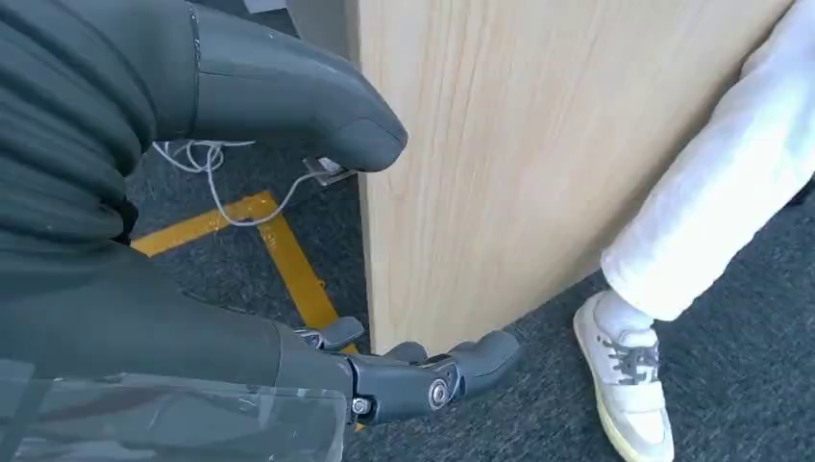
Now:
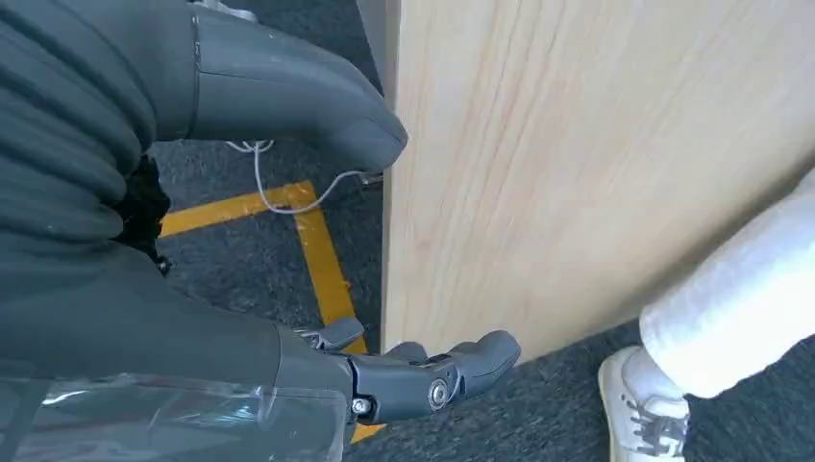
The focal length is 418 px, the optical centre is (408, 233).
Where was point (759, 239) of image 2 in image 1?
[689, 167]
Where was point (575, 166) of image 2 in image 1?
[522, 110]
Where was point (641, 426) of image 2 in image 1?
[618, 361]
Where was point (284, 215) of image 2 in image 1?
[248, 226]
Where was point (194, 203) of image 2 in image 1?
[151, 229]
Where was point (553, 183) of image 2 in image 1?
[505, 128]
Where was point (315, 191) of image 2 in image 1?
[275, 199]
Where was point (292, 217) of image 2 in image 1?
[256, 227]
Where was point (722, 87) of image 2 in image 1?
[634, 23]
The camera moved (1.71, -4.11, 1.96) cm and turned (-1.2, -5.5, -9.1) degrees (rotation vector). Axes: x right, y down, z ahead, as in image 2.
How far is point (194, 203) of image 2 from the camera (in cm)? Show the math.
Match in image 1: (151, 229)
Lens distortion: small
With the camera's turn undone = (151, 229) rotated by (1.2, 5.5, 9.1) degrees = (207, 185)
Disparity in y = 185 - 203 = -18 px
Pixels from centre = 185 - 233 = -48 px
Depth = (focal length * move down - pixels from centre * move ahead) / disparity = (418 * (-4.11) - (-48) * 1.96) / (-18) = (-1717.98 - (-94.08)) / (-18) = -1623.9 / (-18) = 90.2 cm
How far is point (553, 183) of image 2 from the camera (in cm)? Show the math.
Match in image 1: (505, 128)
Lens distortion: small
With the camera's turn undone = (505, 128) rotated by (1.2, 5.5, 9.1) degrees = (566, 136)
Disparity in y = 136 - 183 = -47 px
Pixels from centre = 136 - 233 = -97 px
Depth = (focal length * move down - pixels from centre * move ahead) / disparity = (418 * (-4.11) - (-97) * 1.96) / (-47) = (-1717.98 - (-190.12)) / (-47) = -1527.86 / (-47) = 32.5 cm
